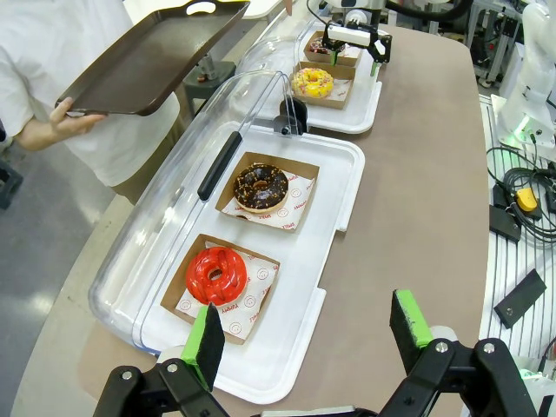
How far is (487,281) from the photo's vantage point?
0.557m

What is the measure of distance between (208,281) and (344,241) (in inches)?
8.63

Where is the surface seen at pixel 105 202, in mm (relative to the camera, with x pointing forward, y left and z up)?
(1699, 1024, 61)

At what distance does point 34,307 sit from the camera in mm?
1389

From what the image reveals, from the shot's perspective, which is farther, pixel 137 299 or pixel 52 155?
pixel 52 155

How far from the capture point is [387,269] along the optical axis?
0.459m

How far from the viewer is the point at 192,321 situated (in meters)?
0.420

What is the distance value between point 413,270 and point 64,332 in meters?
1.650

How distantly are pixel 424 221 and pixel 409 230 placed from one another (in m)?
0.034

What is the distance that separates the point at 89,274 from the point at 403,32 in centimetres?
176.8

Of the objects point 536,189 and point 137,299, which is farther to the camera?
point 536,189

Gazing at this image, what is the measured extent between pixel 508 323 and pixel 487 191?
10.79 inches

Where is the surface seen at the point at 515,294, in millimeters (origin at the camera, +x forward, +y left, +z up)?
(513, -504, -173)

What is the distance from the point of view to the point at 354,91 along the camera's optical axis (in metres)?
0.666

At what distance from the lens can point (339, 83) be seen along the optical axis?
0.683m

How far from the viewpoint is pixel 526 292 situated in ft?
1.673

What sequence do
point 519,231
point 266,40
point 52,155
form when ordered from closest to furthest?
point 266,40, point 519,231, point 52,155

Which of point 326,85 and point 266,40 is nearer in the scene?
point 266,40

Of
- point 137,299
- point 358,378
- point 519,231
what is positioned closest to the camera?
point 137,299

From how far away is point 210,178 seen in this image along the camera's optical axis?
326 mm

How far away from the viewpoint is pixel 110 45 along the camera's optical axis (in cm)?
54.1

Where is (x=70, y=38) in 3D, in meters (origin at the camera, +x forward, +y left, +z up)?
(0.455, 0.404, 0.342)

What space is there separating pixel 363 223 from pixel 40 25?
2.273 feet
